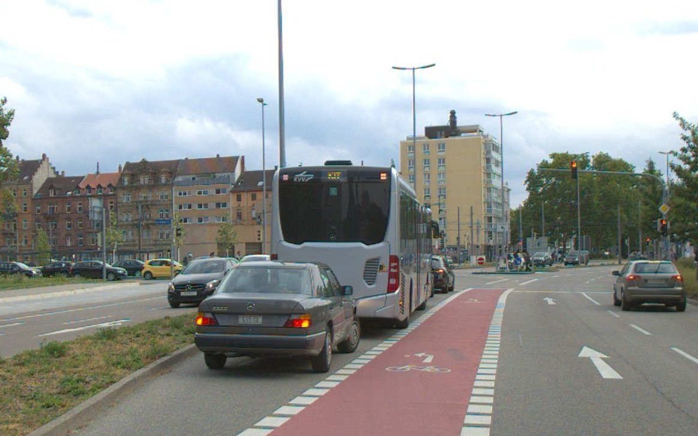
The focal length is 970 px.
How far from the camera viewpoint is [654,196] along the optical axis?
5763cm

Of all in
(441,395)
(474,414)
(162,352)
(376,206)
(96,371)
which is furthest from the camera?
(376,206)

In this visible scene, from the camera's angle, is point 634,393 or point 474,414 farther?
point 634,393

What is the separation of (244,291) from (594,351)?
6.56 m

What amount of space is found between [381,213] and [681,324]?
8794mm

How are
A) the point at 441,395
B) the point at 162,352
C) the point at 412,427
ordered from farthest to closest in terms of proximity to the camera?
the point at 162,352 → the point at 441,395 → the point at 412,427

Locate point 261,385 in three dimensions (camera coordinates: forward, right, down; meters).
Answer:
(11.63, -1.06, 1.93)

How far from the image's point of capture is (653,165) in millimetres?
57954

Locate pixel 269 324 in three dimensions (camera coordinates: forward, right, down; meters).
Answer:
(12.19, -1.00, 1.28)

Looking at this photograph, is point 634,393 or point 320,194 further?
point 320,194

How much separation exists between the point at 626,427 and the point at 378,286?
9.61 metres

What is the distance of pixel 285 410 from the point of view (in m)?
9.66

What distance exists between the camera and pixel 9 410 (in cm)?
893

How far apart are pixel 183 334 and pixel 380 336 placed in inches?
151

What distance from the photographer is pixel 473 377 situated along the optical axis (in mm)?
12724

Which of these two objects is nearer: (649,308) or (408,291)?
(408,291)

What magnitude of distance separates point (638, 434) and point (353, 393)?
337cm

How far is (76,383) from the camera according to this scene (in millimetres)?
10482

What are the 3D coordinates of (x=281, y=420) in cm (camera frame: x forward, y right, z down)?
(910, -63, 183)

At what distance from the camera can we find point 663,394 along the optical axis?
37.2 ft

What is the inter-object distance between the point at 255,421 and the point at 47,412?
190 centimetres

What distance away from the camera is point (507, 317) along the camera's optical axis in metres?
25.1

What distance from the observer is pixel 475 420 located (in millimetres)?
9262
